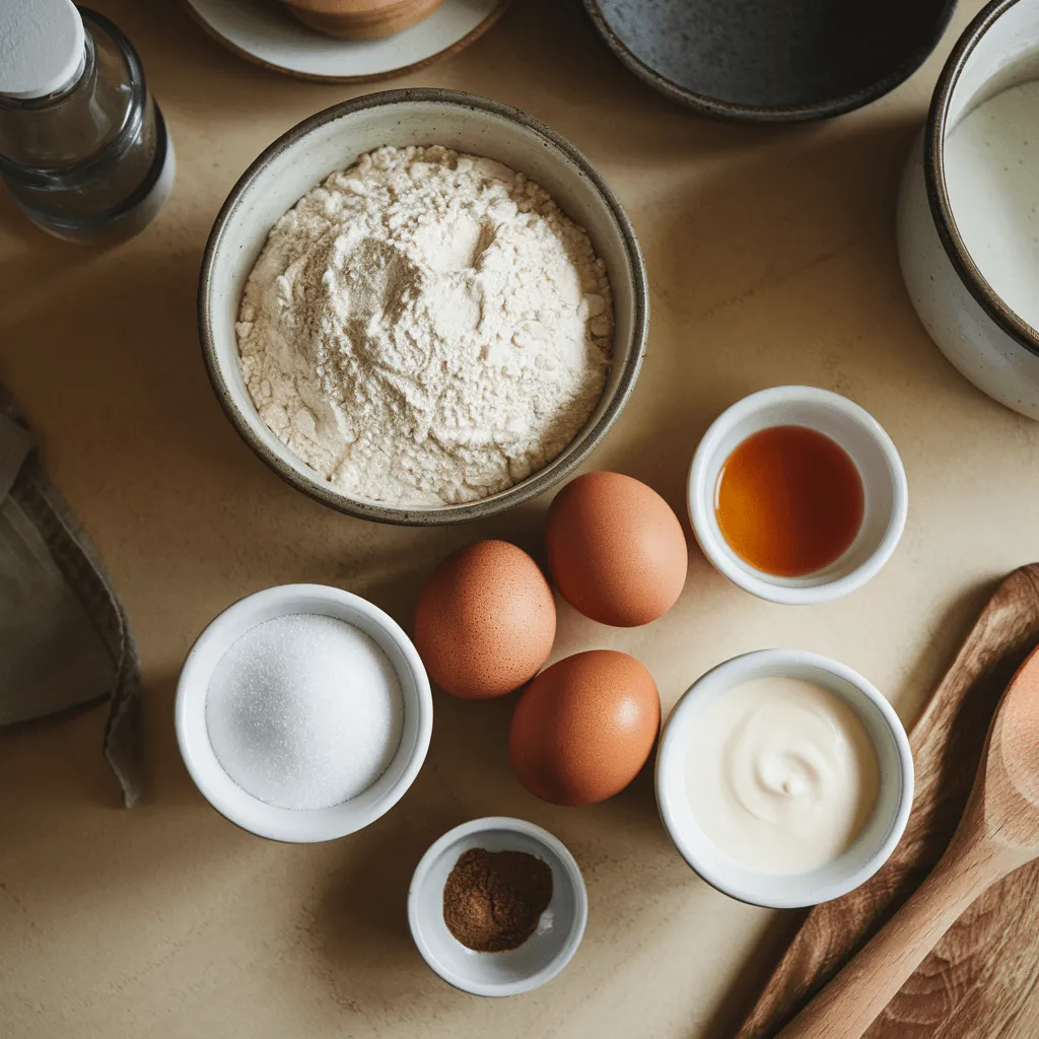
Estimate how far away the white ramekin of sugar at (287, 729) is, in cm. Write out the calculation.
Edges: (303, 584), (303, 843)
Real size ≈ 7.9 cm
Size in the image = 843 - 584 = 259 px
Focal length ≈ 1300 px
Distance = focal length · real size / size in the image = 1300 · 7.9 / 259 = 39.7 cm
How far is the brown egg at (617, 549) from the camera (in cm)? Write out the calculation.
Edges: (614, 472), (614, 626)
Real size ≈ 4.8 cm
Size in the image = 626 - 472 = 154 px
Distance = focal length · real size / size in the image = 1300 · 4.8 / 154 = 40.5 cm
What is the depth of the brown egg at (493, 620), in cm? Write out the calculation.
Edges: (485, 540), (484, 698)
Real size ≈ 4.9 cm
Size in the image = √((485 - 484)² + (698 - 540)²) = 158 px
Distance = focal length · real size / size in the image = 1300 · 4.9 / 158 = 40.3 cm
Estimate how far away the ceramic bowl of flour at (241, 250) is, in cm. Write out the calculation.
Edges: (198, 306), (647, 306)
Real size ≈ 13.9 cm
Size in the image = 647 - 198 = 449 px
Distance = focal length · real size / size in the image = 1300 · 13.9 / 449 = 40.2 cm
